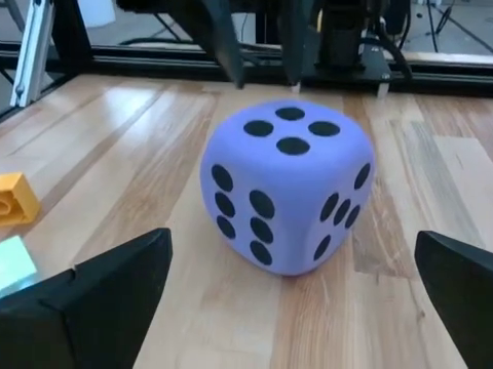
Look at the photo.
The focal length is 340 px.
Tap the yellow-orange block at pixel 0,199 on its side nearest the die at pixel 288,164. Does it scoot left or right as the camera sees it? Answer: left
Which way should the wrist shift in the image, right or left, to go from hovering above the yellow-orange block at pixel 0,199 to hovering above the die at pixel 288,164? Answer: right
